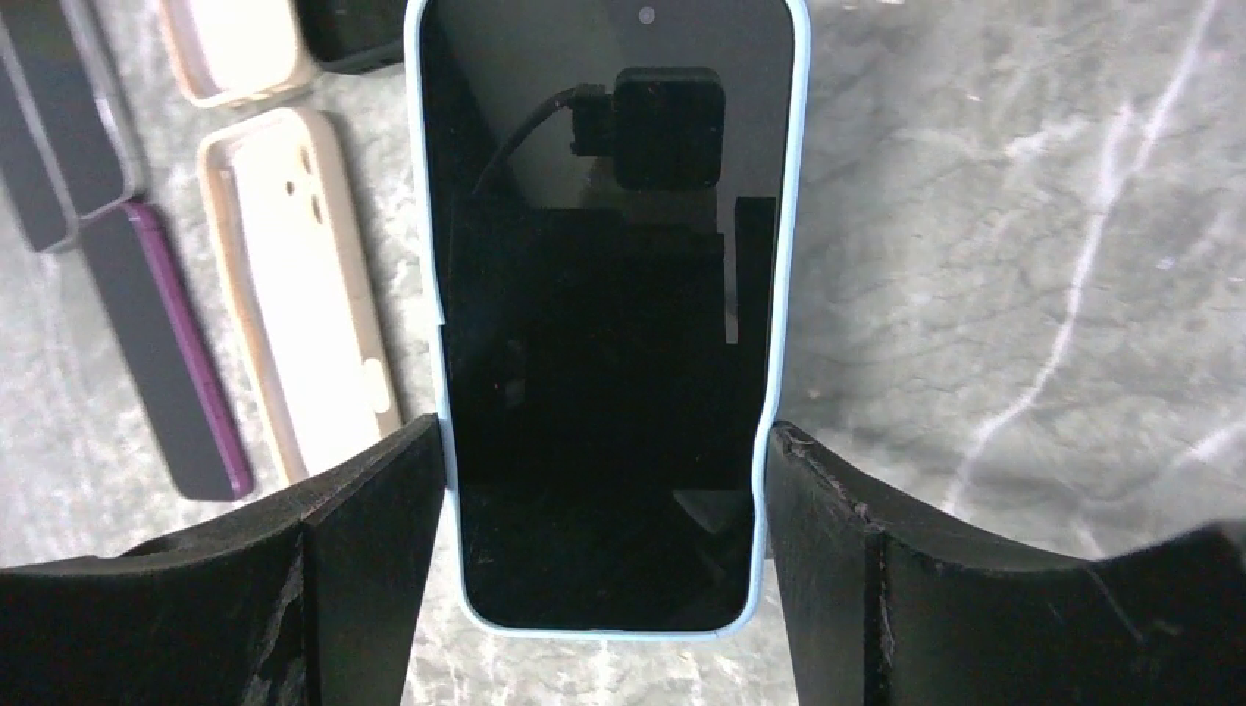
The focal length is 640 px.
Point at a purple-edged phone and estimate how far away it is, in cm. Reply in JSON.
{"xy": [122, 243], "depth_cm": 29.2}
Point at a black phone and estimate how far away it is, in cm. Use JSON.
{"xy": [607, 111], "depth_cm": 12.1}
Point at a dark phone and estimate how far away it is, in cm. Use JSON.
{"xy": [365, 36], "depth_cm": 19.5}
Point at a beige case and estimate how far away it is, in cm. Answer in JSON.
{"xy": [291, 265], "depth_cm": 24.4}
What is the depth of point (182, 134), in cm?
26.4
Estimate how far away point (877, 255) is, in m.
0.141
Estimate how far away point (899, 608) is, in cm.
7.3
